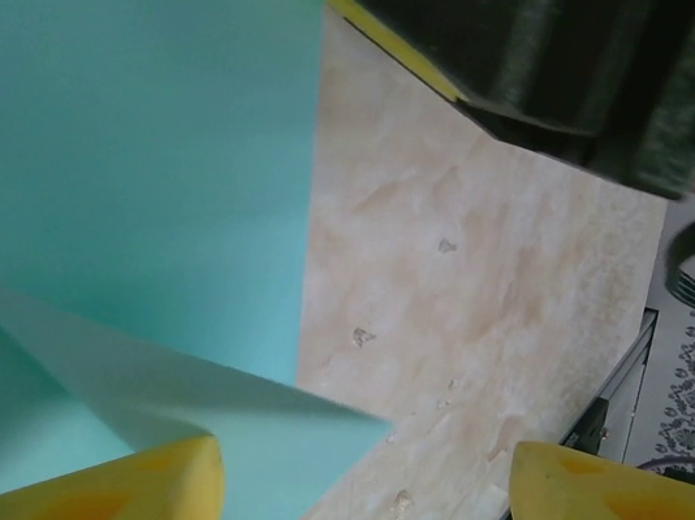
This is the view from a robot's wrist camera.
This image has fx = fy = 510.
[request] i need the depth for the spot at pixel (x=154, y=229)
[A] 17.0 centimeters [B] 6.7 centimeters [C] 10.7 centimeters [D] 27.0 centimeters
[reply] [C]
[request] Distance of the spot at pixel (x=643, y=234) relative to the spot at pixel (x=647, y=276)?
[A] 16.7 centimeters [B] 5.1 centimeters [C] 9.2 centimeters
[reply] [C]
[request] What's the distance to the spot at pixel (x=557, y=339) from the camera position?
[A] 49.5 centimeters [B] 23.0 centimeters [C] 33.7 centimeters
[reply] [C]
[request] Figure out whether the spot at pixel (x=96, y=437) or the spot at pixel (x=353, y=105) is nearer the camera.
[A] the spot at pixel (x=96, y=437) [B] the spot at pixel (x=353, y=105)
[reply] [A]
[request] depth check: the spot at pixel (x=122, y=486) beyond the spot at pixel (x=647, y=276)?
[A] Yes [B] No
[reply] [B]
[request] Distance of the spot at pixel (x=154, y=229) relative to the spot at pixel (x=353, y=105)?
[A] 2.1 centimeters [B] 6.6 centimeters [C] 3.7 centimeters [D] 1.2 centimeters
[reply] [B]
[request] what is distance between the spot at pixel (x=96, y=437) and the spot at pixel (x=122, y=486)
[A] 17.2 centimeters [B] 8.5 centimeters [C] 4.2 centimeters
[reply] [C]
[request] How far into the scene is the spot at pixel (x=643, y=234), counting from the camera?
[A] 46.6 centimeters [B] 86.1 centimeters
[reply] [A]
